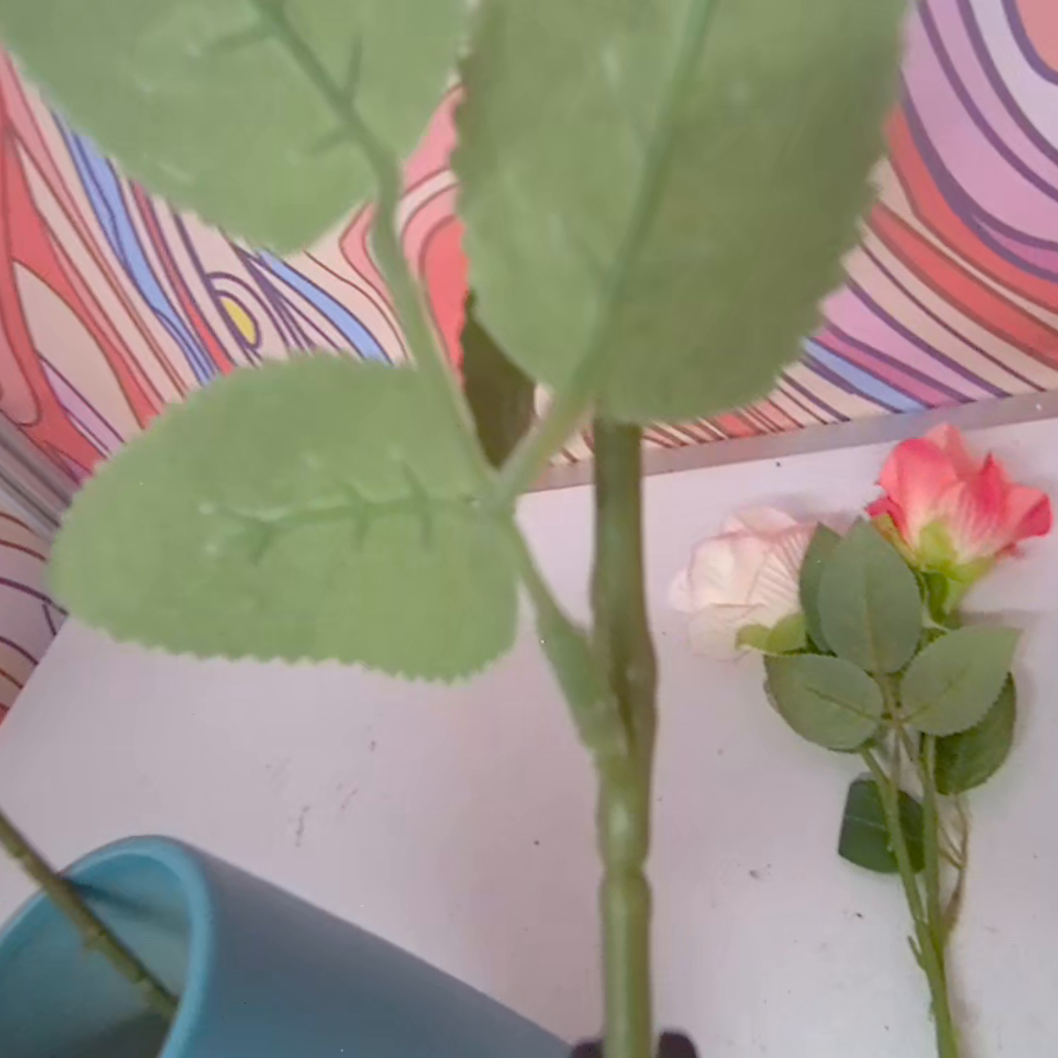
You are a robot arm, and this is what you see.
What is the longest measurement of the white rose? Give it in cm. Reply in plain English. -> About 6.6 cm, I think.
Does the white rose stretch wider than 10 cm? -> no
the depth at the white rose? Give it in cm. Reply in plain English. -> Approximately 40.6 cm.
